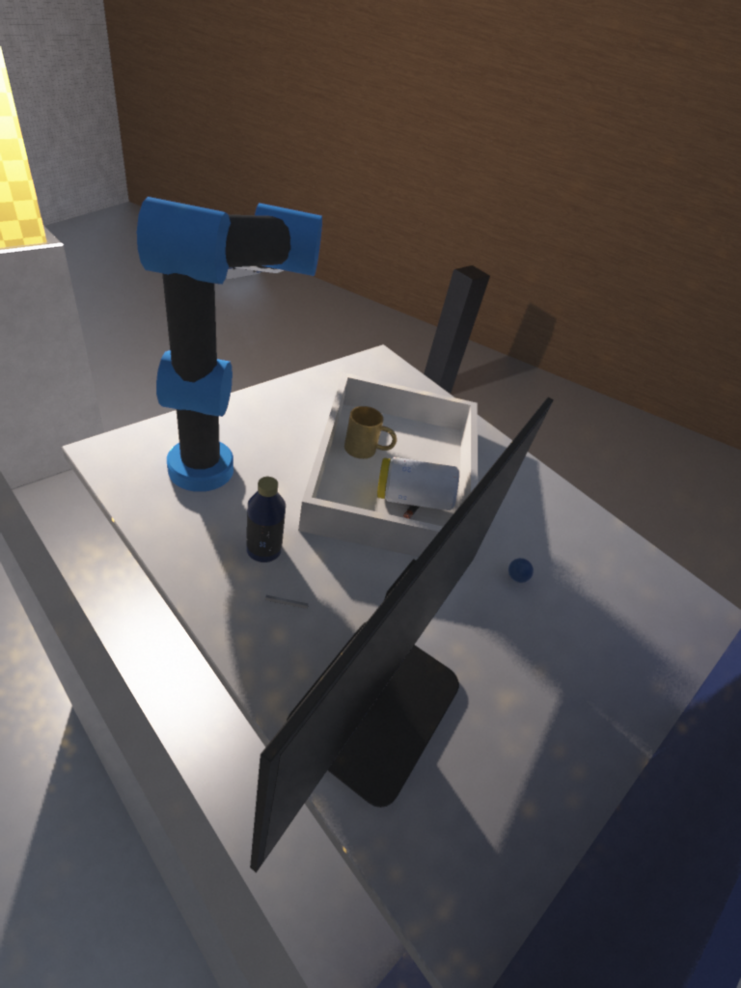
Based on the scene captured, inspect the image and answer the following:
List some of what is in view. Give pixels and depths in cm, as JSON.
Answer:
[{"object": "jar", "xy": [419, 483], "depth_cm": 96.8}, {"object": "bottle", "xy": [265, 521], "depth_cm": 82.2}]

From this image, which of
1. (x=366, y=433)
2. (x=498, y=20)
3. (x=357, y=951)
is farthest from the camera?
(x=498, y=20)

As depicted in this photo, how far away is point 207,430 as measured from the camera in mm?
913

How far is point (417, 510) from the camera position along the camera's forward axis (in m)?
1.034

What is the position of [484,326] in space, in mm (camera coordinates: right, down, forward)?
(705, -1032, 3371)

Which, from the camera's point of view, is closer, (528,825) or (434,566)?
(434,566)

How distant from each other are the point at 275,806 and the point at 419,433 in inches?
34.88

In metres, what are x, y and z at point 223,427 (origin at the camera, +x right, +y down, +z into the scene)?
(-0.297, -0.134, 1.106)

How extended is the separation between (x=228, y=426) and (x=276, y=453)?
0.122 m

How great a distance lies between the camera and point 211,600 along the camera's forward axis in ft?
2.719

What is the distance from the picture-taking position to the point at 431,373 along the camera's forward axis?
2.863m

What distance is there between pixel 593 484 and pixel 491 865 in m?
2.277

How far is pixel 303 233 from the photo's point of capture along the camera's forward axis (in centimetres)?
81.9

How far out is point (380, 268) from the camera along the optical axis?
3.456m

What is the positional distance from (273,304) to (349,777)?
3.117m

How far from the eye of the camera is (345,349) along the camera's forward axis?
3.128 m

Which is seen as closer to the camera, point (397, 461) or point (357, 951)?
point (397, 461)

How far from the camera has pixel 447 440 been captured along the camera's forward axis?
3.940ft
